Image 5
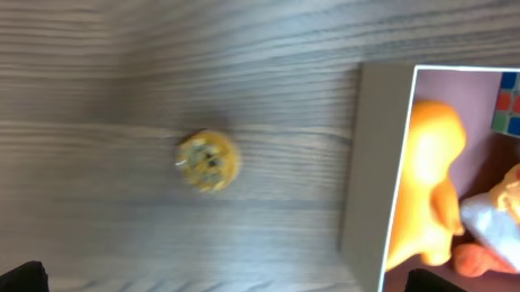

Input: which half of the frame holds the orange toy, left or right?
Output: right
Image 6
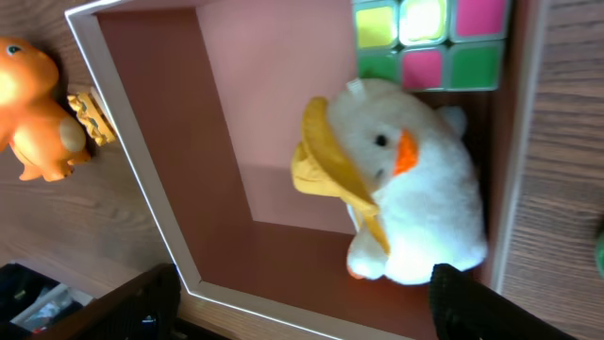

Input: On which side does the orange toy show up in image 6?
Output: left
